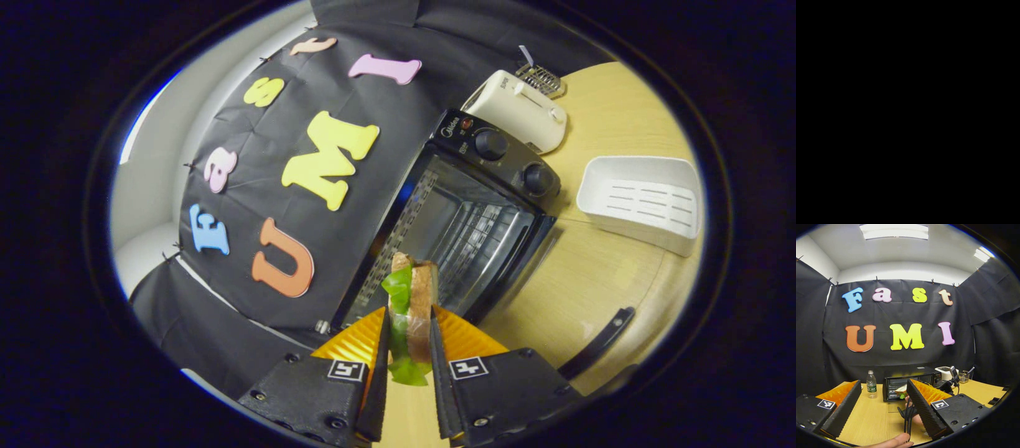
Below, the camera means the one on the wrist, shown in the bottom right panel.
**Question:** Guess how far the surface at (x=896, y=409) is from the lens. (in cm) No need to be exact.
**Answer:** Around 37 cm.

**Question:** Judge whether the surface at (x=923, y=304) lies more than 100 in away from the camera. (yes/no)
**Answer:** No.

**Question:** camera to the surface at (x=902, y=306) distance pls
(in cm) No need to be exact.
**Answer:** Around 105 cm.

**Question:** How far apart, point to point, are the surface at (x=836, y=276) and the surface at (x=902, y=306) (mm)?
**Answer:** Around 1553 mm.

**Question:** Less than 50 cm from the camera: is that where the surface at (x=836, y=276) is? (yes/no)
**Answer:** No.

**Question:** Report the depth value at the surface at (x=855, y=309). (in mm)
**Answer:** Around 898 mm.

